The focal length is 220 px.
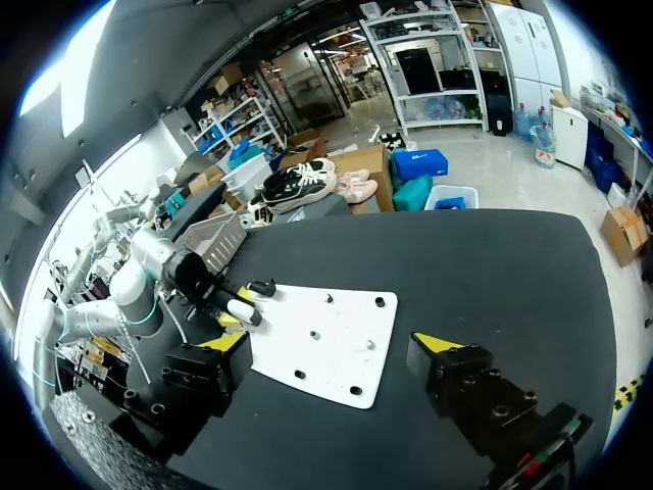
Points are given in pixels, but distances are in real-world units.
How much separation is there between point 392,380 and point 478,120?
3.100 m

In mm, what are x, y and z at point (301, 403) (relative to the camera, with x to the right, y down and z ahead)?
(-39, 194, 234)

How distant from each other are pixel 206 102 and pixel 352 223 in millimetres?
4541

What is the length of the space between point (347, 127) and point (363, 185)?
368.2cm

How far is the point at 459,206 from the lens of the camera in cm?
113.4

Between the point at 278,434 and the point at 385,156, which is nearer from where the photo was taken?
the point at 278,434

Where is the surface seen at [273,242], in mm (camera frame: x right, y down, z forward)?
(-138, -34, 509)

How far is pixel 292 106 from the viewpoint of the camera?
3.088 metres

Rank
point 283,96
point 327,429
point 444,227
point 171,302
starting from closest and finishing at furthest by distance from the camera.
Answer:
point 327,429 → point 444,227 → point 171,302 → point 283,96

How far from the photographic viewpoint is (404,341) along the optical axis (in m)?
0.242

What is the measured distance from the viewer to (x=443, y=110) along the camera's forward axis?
6.838ft

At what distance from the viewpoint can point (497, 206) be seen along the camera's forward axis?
46.94 inches

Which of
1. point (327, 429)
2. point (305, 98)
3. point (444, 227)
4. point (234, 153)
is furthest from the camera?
point (305, 98)

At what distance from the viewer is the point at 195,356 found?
0.201 ft

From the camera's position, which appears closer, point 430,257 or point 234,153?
point 430,257

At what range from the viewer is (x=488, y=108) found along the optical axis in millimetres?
1663

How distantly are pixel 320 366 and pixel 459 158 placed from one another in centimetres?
227.9

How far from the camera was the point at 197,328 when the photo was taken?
416mm

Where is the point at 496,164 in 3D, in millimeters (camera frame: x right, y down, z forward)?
(1580, -875, 1468)

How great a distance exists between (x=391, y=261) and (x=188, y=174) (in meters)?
4.260

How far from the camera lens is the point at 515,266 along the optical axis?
0.227m

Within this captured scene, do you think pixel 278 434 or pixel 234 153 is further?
pixel 234 153

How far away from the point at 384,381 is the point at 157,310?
18.08 inches
